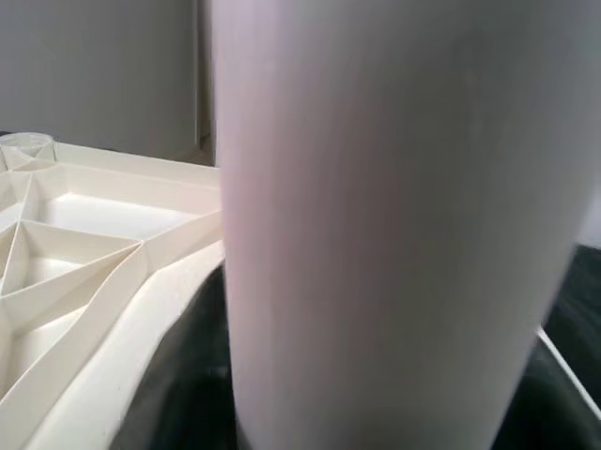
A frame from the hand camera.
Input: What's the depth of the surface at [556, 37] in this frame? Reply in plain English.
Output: Its depth is about 43 millimetres.
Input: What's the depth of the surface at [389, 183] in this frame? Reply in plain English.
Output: Its depth is about 47 millimetres.
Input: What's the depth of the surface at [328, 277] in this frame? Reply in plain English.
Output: Its depth is about 53 millimetres.
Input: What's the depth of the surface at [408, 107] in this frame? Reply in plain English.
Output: Its depth is about 44 millimetres.
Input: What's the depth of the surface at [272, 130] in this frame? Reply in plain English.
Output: Its depth is about 51 millimetres.
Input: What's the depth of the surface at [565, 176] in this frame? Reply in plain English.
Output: Its depth is about 53 millimetres.
